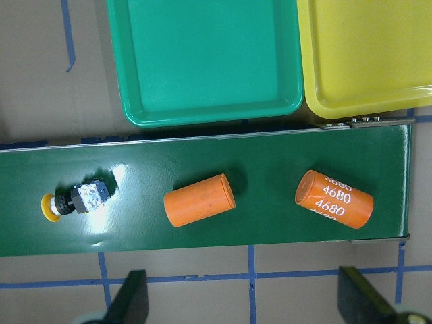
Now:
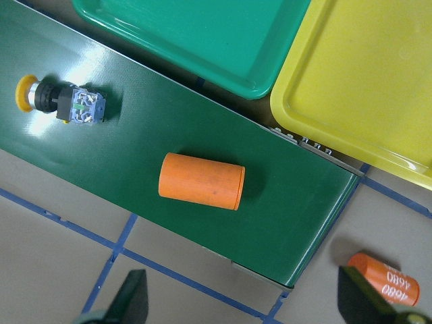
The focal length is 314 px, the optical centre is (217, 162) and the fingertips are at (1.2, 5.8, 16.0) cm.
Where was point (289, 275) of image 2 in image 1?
[400, 227]
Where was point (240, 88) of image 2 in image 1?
[278, 109]
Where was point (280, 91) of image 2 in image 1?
[312, 93]
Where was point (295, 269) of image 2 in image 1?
[402, 220]
